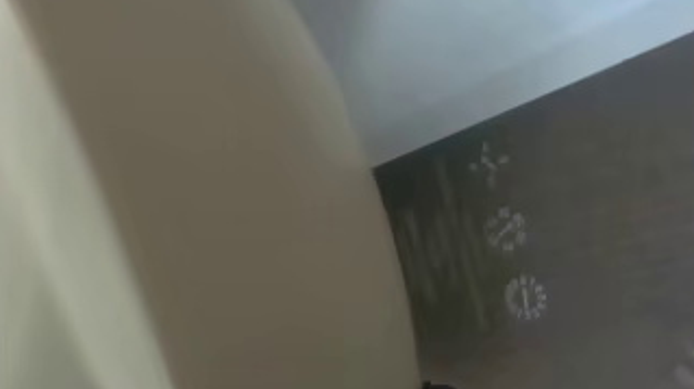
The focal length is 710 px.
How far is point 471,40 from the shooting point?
15.8 cm

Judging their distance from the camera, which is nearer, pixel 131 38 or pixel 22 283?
pixel 131 38

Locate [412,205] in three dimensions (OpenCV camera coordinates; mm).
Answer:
(16, 3, 174)

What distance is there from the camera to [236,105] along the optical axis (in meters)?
0.07

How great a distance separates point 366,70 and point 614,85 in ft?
0.20

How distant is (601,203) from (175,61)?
105 mm

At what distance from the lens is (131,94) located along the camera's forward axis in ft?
0.21

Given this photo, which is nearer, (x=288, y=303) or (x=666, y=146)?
(x=288, y=303)

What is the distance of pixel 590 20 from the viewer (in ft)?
0.47

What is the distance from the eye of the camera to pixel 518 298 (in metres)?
0.16

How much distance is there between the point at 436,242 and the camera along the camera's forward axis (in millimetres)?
171

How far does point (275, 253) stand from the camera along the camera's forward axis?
70 millimetres

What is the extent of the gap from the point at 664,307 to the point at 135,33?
0.12 m

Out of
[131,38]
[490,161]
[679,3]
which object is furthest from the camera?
[490,161]

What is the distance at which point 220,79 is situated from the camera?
0.234 ft

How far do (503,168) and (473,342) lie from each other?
0.140 ft

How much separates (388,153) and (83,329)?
82 millimetres

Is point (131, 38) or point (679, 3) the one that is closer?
point (131, 38)

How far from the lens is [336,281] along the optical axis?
7.7 centimetres

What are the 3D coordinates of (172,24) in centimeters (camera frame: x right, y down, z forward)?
(-1.7, -1.7, 7.0)

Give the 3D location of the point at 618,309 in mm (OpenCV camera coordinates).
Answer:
(56, 24, 147)

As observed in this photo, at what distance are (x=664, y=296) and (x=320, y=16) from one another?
4.14 inches

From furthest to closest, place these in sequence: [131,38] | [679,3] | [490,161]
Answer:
1. [490,161]
2. [679,3]
3. [131,38]
